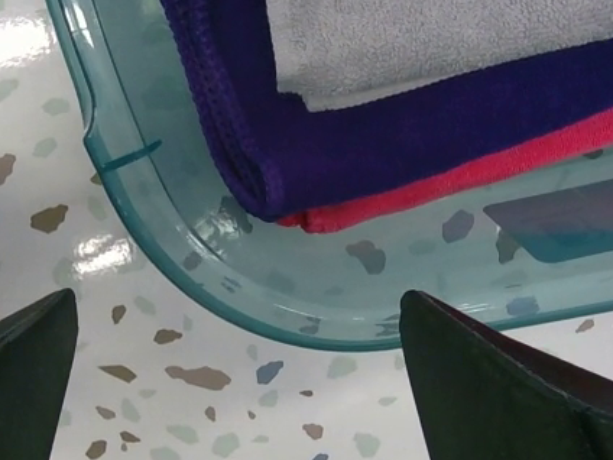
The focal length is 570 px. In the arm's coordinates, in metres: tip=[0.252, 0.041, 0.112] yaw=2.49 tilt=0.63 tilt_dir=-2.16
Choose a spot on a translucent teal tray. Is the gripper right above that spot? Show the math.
Translucent teal tray: at (315, 292)
Where the gripper would land: (250, 219)
Error right in the picture ≈ 0.029 m
Error up in the picture ≈ -0.035 m
Picture right, in the arm's axes = (cos(yaw), sin(yaw)) = (cos(2.49), sin(2.49)) = (-0.795, 0.606)
Picture up, in the arm's axes = (-sin(yaw), cos(yaw)) = (-0.606, -0.795)
Move = error right × picture right + error up × picture up = 0.029 × (-0.795, 0.606) + (-0.035) × (-0.606, -0.795) = (-0.002, 0.045) m
Target = tip + move = (0.252, 0.041) + (-0.002, 0.045) = (0.250, 0.086) m
Length of the move = √((-0.002)² + 0.045²) = 0.045 m
Lined up (within 0.02 m)? 0.045 ≥ 0.02, so no
